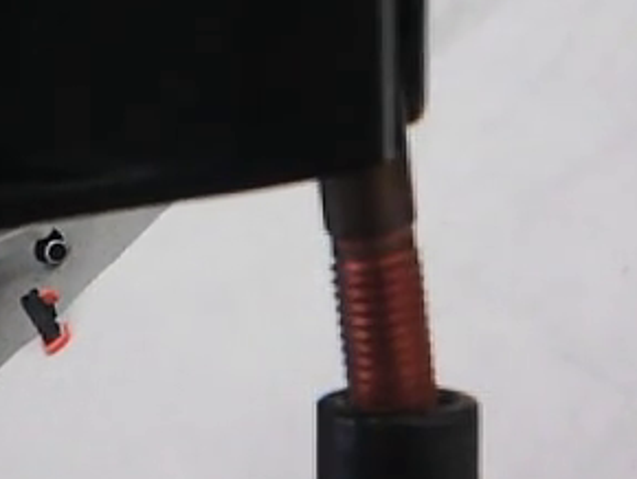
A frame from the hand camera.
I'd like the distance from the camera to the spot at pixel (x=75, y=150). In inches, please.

The spot at pixel (x=75, y=150) sits about 3 in away.

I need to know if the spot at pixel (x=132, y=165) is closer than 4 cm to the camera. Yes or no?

No

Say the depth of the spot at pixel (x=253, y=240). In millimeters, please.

I'd say 629 mm.

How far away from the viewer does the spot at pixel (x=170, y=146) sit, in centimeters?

It's 8 cm away.

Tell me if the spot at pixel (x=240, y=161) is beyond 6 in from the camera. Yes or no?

No

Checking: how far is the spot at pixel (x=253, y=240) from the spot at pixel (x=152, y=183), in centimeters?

My estimate is 55 cm.

